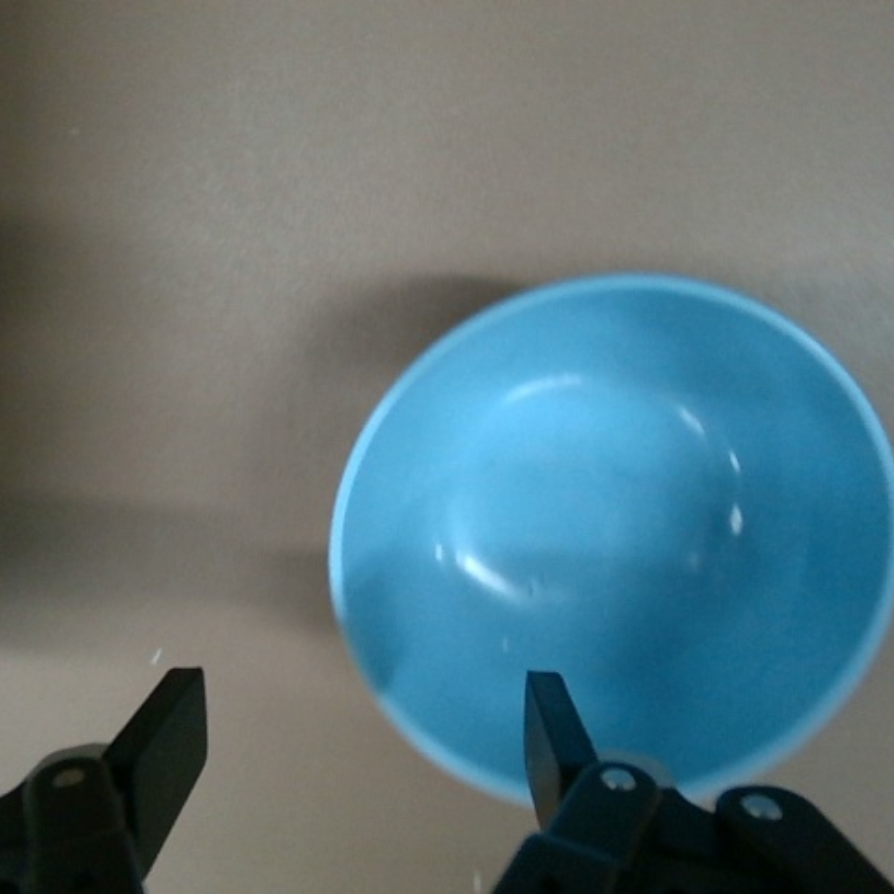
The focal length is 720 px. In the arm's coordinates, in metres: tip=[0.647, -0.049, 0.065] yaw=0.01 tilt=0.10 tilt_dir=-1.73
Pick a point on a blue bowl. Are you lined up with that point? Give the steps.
Blue bowl: at (628, 488)
Spot straight below the gripper: (369, 682)
Offset right in the image: about 0.076 m
Offset up in the image: about 0.039 m
Image right, in the arm's axes = (cos(yaw), sin(yaw)) = (cos(0.01), sin(0.01)) = (1.000, 0.010)
Image up, in the arm's axes = (-sin(yaw), cos(yaw)) = (-0.010, 1.000)
Move = offset right * image right + offset up * image up = 0.076 * (1.000, 0.010) + 0.039 * (-0.010, 1.000) = (0.076, 0.040) m
Goal = tip + move = (0.647, -0.049) + (0.076, 0.040) = (0.723, -0.009) m
Distance to move = sqrt(0.076^2 + 0.040^2) = 0.086 m
Lined up (within 0.02 m)? 0.086 >= 0.02, so no
